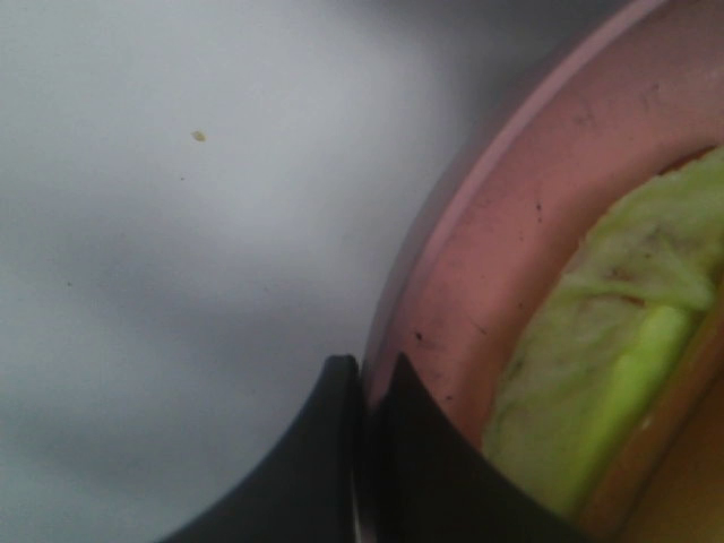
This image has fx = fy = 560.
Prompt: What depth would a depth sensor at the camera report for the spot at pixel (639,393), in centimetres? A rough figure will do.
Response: 13

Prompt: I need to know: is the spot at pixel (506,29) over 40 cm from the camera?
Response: no

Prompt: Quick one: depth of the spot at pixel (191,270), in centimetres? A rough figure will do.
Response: 20

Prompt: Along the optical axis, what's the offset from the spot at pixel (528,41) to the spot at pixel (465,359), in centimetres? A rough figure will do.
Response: -9

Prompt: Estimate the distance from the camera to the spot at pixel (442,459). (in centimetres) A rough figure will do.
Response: 8

